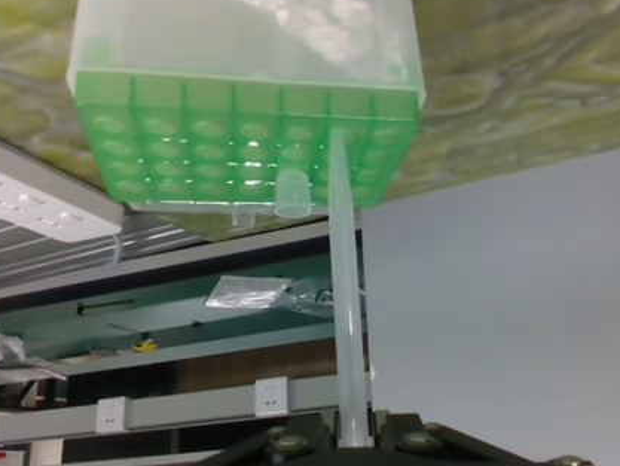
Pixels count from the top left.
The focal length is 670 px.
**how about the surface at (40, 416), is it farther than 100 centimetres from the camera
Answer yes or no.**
yes

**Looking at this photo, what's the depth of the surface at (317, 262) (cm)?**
116.0 centimetres

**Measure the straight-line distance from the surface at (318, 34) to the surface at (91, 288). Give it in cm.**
116.1 centimetres

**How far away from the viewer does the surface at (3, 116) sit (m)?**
0.500 metres

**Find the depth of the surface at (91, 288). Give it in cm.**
132.0 centimetres

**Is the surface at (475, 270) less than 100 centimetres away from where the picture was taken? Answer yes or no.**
yes

